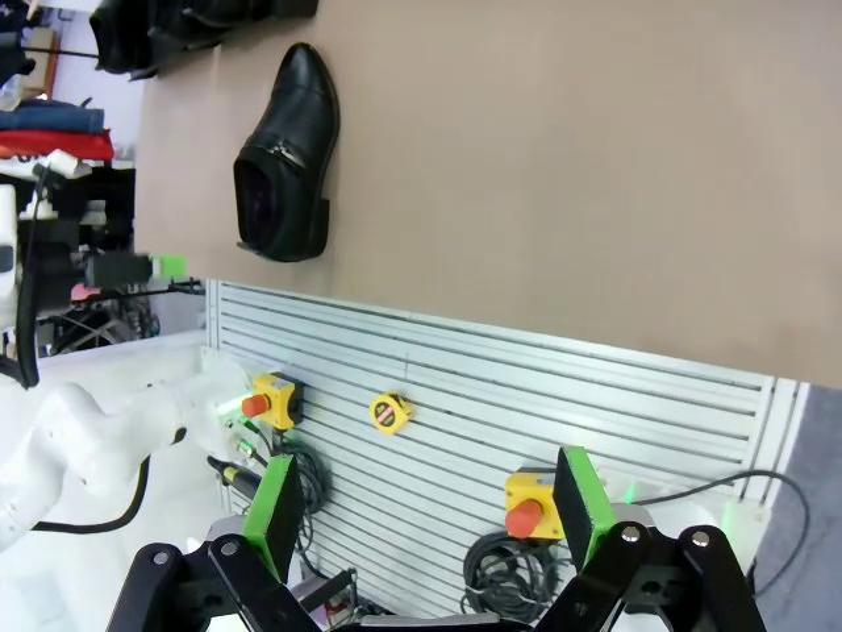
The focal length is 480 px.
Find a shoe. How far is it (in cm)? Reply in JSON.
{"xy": [282, 161], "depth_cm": 48.1}
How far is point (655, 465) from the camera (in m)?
0.516
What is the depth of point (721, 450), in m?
0.469
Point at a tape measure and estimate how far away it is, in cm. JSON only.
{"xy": [390, 408], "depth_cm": 70.4}
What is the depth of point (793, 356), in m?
0.312
